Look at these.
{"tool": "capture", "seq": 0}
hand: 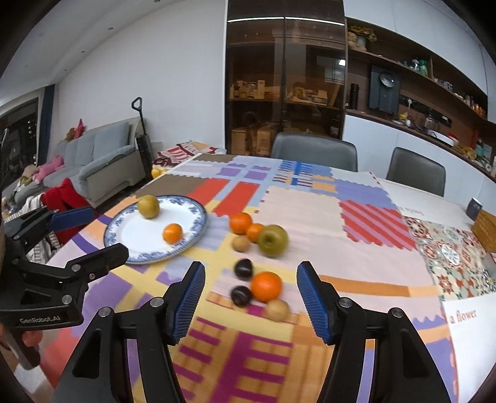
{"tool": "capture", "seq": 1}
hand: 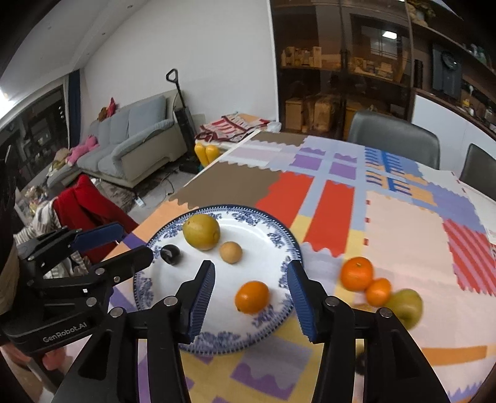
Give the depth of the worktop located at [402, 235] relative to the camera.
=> 0.235 m.
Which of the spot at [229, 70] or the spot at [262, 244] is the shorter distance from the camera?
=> The spot at [262, 244].
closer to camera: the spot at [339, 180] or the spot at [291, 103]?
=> The spot at [339, 180].
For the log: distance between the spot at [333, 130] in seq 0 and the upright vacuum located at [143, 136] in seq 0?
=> 1.779 m.
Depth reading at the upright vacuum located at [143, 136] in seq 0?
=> 1.633 m.
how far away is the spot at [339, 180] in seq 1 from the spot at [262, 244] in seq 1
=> 0.226 m.
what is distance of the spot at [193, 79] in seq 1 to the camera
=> 1.486 m.
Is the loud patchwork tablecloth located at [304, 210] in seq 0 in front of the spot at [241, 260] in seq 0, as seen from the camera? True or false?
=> False.
